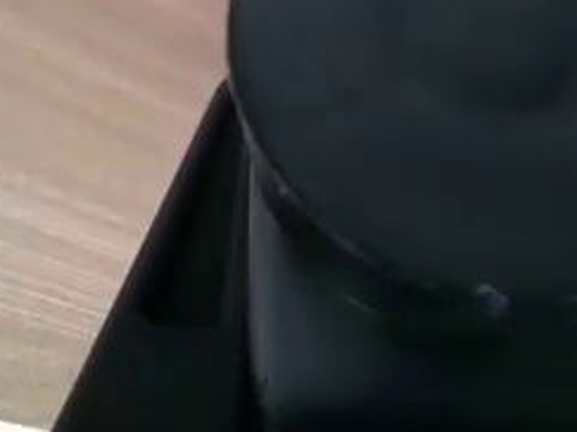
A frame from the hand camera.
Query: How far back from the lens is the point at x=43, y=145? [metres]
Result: 0.522 m
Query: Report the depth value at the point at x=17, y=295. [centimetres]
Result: 47.0 cm
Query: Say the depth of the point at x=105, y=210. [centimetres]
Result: 53.5 cm
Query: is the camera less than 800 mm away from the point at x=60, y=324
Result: yep
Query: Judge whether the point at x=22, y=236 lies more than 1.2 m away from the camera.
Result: nope
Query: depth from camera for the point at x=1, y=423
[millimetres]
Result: 441 mm
